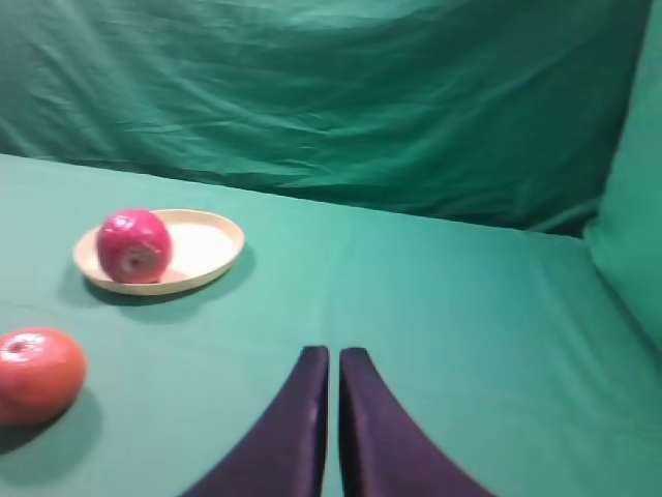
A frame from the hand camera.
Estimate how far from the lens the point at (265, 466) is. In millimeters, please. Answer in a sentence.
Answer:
The z-distance from the camera to the point at (265, 466) is 72 millimeters.
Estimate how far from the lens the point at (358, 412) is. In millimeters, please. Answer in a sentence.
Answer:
The z-distance from the camera to the point at (358, 412) is 88 millimeters.
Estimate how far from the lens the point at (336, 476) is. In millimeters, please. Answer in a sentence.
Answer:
The z-distance from the camera to the point at (336, 476) is 331 millimeters.
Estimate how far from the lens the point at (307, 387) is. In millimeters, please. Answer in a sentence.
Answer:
The z-distance from the camera to the point at (307, 387) is 96 millimeters.
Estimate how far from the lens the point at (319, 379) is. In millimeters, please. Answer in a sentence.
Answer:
The z-distance from the camera to the point at (319, 379) is 99 millimeters.
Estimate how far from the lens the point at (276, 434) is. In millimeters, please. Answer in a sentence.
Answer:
The z-distance from the camera to the point at (276, 434) is 81 millimeters.
